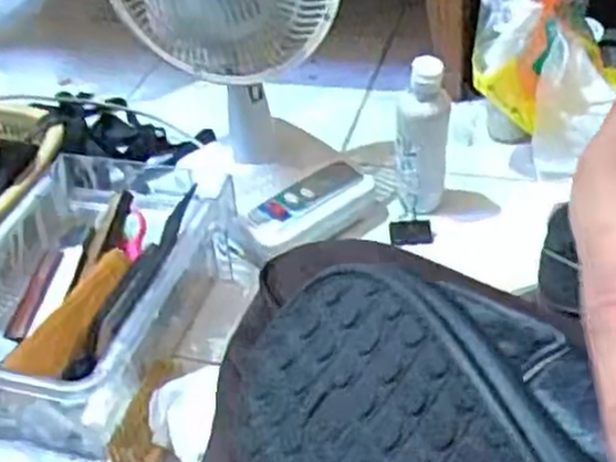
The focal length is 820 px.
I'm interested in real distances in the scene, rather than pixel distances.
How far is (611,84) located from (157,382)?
1.681ft

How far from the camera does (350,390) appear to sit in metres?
0.189

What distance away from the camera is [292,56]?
72.7 centimetres

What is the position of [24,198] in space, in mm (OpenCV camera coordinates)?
(-247, -29, 719)

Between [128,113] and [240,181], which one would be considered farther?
[128,113]

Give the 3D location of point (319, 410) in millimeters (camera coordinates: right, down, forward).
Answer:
(3, 42, 194)

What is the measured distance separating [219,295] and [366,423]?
579mm

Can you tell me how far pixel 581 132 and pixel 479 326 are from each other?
2.194ft

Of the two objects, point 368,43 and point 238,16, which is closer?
point 238,16

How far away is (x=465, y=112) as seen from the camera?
0.966 meters

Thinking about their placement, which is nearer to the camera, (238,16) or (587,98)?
(238,16)

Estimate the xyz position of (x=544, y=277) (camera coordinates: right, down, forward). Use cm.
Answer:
(18.8, 3.7, 65.2)

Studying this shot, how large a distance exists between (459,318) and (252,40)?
56.7 centimetres

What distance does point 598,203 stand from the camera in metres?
0.164

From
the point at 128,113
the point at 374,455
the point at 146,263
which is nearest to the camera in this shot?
the point at 374,455

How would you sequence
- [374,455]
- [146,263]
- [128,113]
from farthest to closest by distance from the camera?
[128,113], [146,263], [374,455]

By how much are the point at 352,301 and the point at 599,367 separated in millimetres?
66

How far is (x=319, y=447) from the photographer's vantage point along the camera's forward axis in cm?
19.0

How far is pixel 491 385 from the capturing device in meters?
0.165

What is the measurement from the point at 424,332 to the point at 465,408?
0.021 meters

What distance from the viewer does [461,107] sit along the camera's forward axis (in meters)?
0.959

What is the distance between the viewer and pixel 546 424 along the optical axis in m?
0.159

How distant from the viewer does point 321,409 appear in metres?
0.194
